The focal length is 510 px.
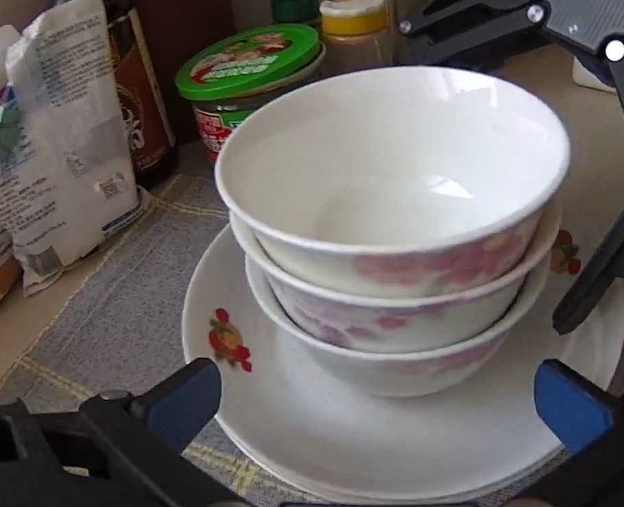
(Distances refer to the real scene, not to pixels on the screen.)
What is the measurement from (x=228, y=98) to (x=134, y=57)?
7.9cm

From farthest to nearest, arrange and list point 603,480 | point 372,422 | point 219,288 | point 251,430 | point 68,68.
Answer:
point 68,68 > point 219,288 > point 372,422 > point 251,430 > point 603,480

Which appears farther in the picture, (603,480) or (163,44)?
(163,44)

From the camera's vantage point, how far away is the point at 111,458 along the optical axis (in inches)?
3.24

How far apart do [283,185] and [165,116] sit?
0.727ft

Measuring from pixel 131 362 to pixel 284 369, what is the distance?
0.09 metres

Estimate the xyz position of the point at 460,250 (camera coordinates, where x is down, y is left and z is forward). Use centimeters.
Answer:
(-0.1, -3.4, 11.5)

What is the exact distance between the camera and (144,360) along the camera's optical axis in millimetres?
252

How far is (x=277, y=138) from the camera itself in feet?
0.61

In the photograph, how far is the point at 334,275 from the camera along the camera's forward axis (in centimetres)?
12.7

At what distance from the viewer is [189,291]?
0.709 ft

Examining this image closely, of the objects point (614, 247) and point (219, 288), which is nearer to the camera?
point (614, 247)

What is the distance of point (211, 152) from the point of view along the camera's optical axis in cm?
35.4

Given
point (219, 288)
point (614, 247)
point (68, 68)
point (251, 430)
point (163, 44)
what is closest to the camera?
point (614, 247)

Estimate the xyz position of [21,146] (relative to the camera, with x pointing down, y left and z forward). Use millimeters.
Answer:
(-64, 182, 275)

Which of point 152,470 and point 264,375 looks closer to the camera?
point 152,470

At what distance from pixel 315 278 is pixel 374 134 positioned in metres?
0.09

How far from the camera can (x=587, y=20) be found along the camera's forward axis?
0.15m

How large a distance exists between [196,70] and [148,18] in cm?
5.8

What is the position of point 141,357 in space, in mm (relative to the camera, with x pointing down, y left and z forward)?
(54, 90, 254)

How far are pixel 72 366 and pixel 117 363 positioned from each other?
0.098ft

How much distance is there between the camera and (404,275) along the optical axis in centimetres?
12.1

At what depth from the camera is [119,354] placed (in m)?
0.26
